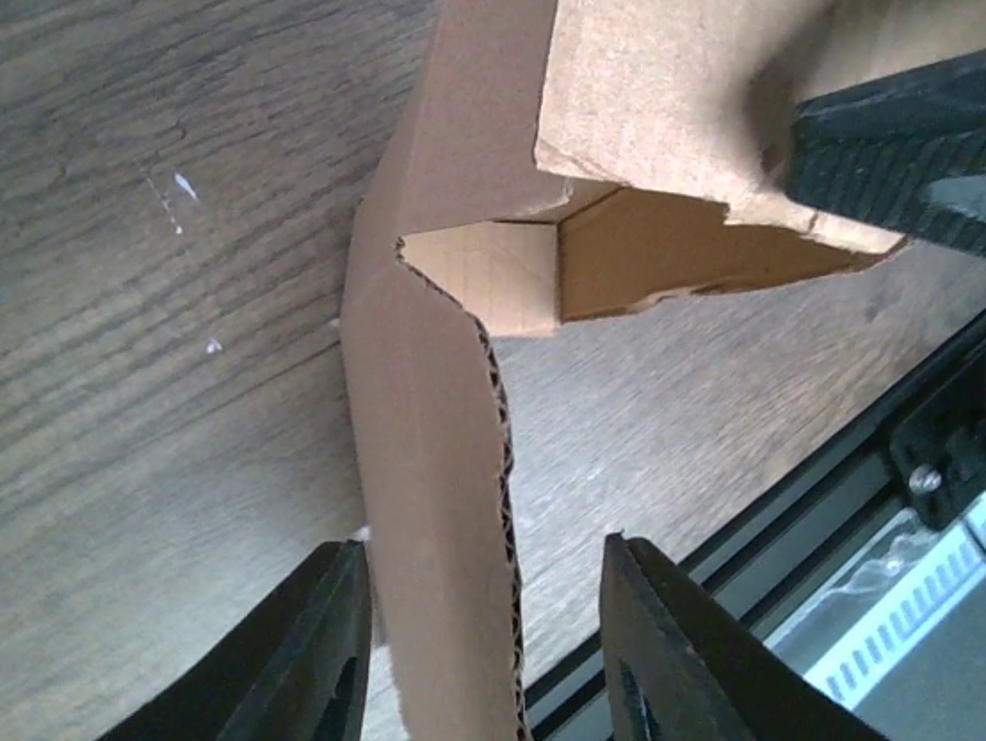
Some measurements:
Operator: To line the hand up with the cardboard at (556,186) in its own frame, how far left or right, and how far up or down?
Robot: right: 0.008 m and up: 0.052 m
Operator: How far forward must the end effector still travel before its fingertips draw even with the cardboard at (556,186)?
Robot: 0.010 m
